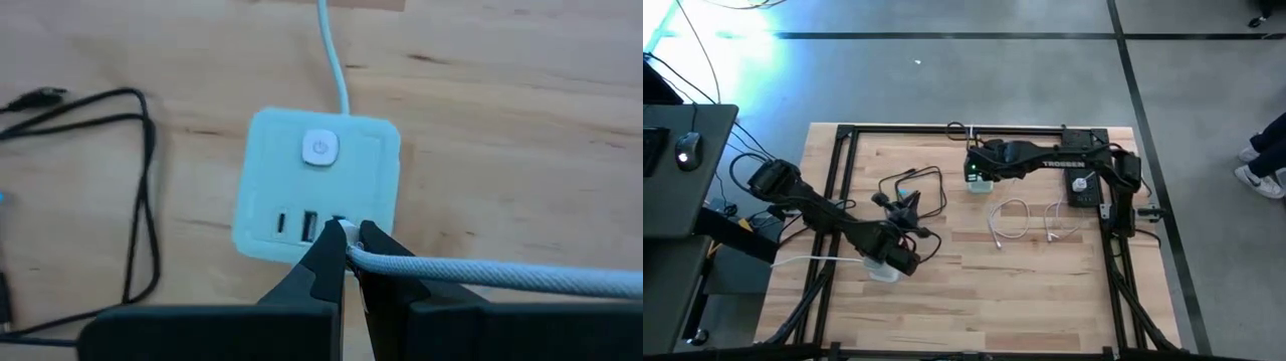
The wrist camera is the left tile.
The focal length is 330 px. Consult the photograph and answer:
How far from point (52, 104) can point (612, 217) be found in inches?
15.93

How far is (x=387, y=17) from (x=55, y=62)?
0.881 ft

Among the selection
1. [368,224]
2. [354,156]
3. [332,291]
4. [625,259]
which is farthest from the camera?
[625,259]

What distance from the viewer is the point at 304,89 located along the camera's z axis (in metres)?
0.233

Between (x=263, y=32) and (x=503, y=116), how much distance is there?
0.586ft

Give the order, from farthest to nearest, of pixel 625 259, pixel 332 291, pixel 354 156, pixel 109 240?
pixel 109 240 → pixel 625 259 → pixel 354 156 → pixel 332 291

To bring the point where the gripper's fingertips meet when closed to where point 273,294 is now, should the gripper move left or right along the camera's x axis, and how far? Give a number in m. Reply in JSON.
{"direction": "left", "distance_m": 0.020}

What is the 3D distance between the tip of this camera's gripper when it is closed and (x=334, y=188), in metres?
0.032

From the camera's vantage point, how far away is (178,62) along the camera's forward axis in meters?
0.249

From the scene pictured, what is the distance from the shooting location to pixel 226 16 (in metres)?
0.247

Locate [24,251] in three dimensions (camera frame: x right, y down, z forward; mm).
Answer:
(-230, 54, 250)

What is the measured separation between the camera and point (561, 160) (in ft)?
0.671

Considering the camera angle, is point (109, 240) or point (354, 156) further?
point (109, 240)

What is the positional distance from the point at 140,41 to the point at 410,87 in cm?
21.2

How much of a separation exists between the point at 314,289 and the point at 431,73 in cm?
20.1

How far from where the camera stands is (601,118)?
0.668 ft

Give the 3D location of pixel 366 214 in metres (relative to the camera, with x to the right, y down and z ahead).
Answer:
(0.018, 0.013, 0.134)

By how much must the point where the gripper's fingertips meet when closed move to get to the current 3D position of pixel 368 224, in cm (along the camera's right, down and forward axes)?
(0.4, -0.5, -0.6)

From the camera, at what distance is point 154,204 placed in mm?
239

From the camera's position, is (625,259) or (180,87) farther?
(180,87)

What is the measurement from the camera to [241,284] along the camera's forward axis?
0.737 feet

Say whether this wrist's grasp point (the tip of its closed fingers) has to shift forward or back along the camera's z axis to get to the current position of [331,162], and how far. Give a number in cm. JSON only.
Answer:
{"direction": "forward", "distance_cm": 2.8}

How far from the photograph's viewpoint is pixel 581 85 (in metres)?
0.207

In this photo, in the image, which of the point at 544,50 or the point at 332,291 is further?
the point at 544,50

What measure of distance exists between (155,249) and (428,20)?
0.253 m

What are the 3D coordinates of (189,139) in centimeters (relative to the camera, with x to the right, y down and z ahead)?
(-9.8, -3.1, 24.1)

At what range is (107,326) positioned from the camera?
34 millimetres
